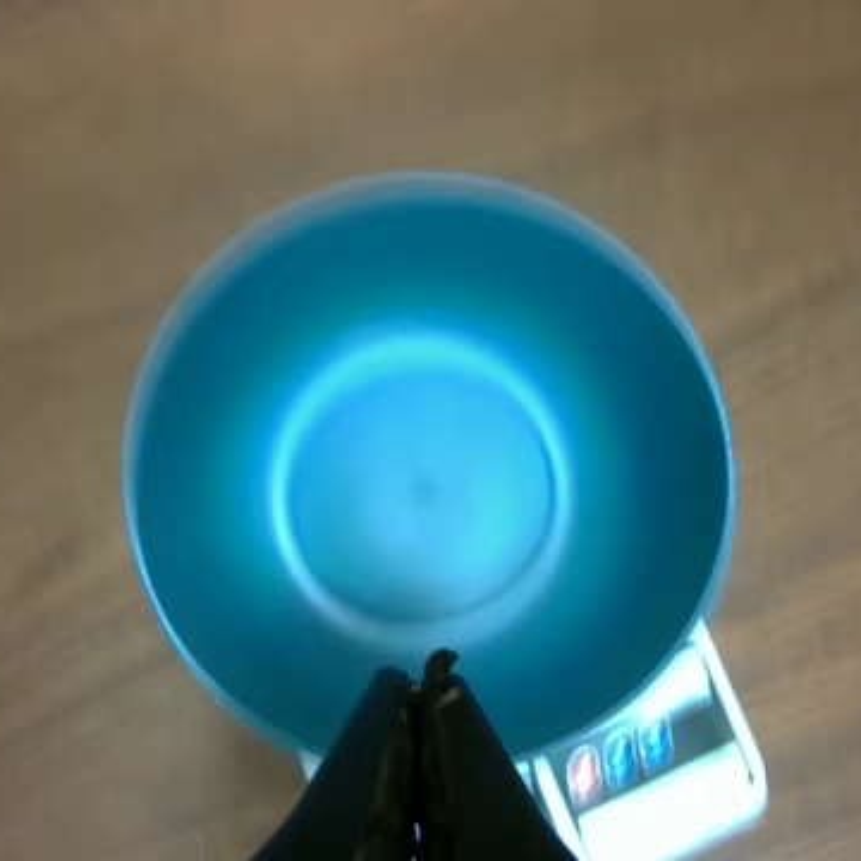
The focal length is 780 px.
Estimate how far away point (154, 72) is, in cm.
35.4
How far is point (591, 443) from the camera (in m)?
0.27
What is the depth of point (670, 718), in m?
0.28
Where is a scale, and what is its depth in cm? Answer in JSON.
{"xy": [646, 790], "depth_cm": 27.7}
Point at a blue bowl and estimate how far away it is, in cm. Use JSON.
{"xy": [429, 458], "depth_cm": 27.8}
